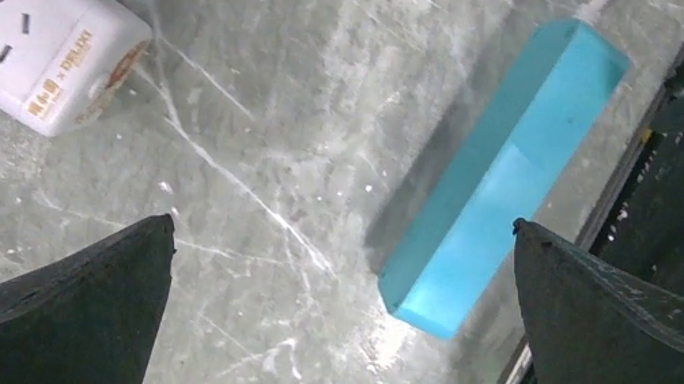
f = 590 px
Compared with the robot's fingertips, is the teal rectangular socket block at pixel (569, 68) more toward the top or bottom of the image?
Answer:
Top
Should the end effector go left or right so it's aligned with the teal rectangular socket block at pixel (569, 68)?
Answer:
Right
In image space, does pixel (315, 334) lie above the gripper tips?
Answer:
No
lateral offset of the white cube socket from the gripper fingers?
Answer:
0.120 m to the left
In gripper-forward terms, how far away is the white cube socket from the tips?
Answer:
0.094 m
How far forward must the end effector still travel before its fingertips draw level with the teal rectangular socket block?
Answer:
0.113 m
